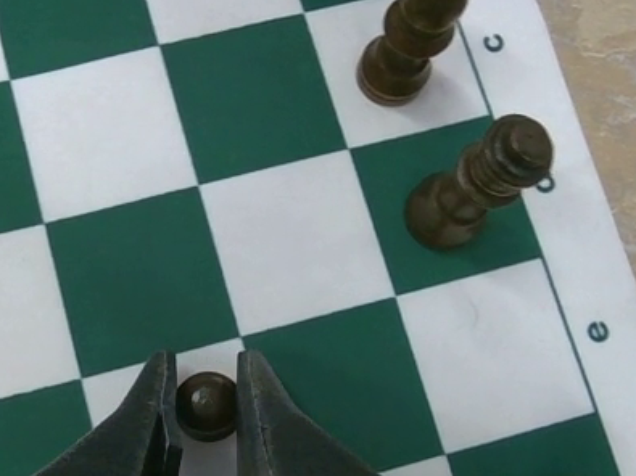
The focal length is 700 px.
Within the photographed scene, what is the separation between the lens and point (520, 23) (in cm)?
18.8

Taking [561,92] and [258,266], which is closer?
[258,266]

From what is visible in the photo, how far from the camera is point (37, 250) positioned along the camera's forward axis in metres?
0.15

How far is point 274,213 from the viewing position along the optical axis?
165mm

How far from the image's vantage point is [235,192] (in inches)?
6.48

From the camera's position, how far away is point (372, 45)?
16.9cm

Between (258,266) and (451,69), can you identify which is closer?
(258,266)

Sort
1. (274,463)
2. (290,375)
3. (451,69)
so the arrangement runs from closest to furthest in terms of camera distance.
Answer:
(274,463) → (290,375) → (451,69)

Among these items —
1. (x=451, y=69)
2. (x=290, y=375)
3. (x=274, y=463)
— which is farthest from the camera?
(x=451, y=69)

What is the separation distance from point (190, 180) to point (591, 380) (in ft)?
0.34

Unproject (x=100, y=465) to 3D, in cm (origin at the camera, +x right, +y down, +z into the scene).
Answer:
(-2.6, 2.7, 8.0)

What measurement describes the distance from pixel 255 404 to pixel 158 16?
4.23 inches

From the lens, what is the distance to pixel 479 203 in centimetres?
14.6

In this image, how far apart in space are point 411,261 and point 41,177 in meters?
0.09

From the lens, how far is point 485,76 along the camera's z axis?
18.3 cm

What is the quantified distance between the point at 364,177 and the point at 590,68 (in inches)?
2.59

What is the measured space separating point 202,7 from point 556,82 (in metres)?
0.09

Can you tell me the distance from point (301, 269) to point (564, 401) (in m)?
0.07

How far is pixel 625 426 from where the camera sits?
0.17 metres

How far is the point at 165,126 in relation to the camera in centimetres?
16.6

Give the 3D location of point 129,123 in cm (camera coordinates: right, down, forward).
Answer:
(-4.5, -2.7, 16.5)

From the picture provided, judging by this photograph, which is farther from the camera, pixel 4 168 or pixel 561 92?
pixel 561 92

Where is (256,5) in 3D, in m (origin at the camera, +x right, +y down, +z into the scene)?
(-0.016, -0.057, 0.178)
